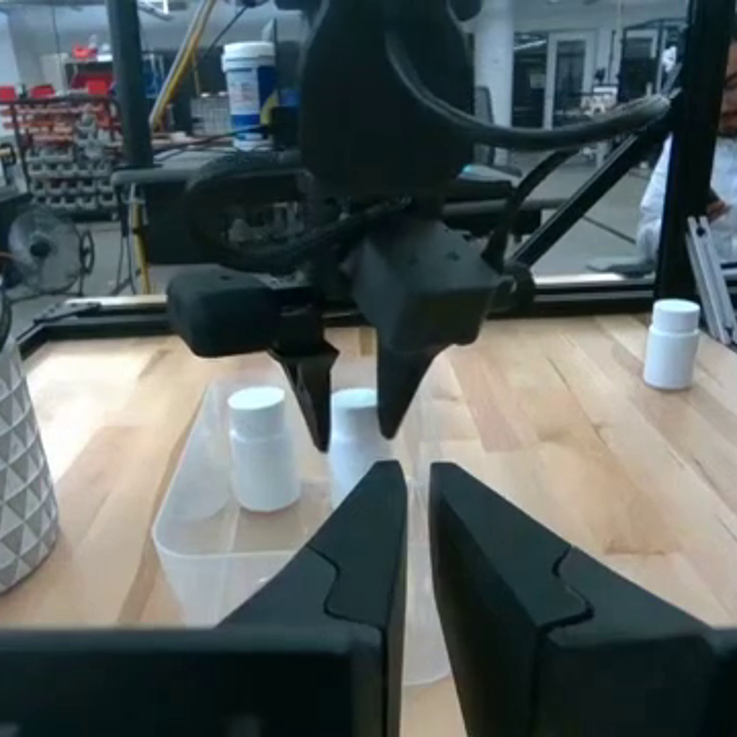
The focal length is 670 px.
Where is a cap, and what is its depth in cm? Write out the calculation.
Position in the image: (256, 406)
Opposite edges: (230, 412), (283, 412)
Size in pixels = 283 - 230 = 53 px
Physical size ≈ 3.3 cm
Distance = focal length × physical size / size in pixels = 670 × 3.3 / 53 = 41.7 cm
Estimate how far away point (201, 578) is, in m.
0.300
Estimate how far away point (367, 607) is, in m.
0.061
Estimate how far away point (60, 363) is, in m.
0.690
